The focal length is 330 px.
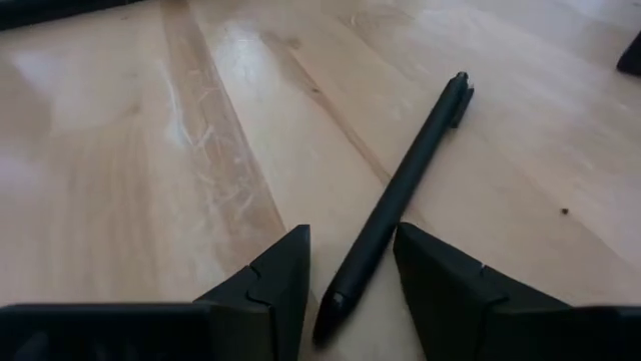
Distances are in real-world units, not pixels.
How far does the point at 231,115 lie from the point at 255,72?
0.04 m

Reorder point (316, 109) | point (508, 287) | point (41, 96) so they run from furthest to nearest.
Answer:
point (41, 96) > point (316, 109) > point (508, 287)

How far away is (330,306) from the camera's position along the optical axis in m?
0.09

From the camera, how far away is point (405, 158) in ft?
0.39

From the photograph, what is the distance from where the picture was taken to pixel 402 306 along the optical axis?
89 mm

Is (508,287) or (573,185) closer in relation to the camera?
(508,287)

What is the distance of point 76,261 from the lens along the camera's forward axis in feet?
0.33

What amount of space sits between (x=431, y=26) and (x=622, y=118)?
4.10 inches

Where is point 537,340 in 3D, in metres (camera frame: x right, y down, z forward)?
(0.030, 0.022, 0.045)

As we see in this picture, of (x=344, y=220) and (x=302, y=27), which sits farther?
(x=302, y=27)

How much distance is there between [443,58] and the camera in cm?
16.4

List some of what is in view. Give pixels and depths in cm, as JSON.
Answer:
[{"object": "black pen", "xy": [402, 191], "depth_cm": 10.7}]

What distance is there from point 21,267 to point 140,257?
38mm

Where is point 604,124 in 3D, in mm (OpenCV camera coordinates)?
(114, -23, 129)

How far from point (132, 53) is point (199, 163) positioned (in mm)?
110

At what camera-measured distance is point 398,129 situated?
132 millimetres

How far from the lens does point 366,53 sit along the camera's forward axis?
17.1cm

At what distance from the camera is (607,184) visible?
0.362 ft
